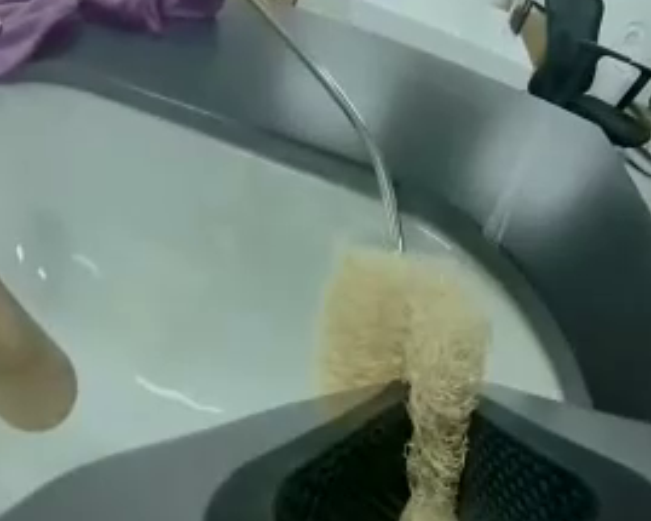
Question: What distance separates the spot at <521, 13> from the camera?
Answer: 4.4ft.

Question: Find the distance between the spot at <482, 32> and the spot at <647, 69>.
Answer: 3.0ft.

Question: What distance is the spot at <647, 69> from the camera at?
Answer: 3.8ft.

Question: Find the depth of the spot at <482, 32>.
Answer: 4.0ft.

